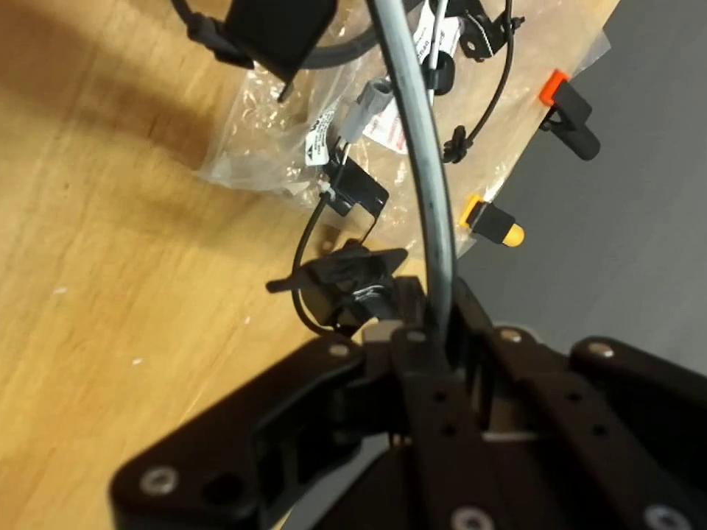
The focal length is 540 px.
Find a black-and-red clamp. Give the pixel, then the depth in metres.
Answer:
[571,118], 0.465 metres

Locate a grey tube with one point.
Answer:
(420, 132)

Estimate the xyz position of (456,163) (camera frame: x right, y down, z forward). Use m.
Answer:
(0.084, -0.083, 0.444)

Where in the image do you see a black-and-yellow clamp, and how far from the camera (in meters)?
(493, 222), 0.469 meters

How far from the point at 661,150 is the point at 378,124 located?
0.484 m

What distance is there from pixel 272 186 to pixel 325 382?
0.764 feet

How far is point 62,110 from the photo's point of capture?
0.225 meters

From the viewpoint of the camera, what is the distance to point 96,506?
75mm

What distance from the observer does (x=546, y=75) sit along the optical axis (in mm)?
475

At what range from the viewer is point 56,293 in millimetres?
264

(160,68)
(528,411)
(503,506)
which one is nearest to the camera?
(503,506)

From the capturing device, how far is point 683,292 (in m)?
0.658

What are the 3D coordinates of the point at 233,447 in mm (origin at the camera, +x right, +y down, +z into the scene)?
(-20, 30, 89)

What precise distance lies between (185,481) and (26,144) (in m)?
0.197

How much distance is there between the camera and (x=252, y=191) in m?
0.317

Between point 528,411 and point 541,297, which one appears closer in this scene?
point 528,411

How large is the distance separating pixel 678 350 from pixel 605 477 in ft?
2.248

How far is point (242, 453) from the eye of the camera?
0.290 ft

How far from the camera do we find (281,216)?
34.4 centimetres

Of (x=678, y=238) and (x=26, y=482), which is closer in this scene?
(x=26, y=482)
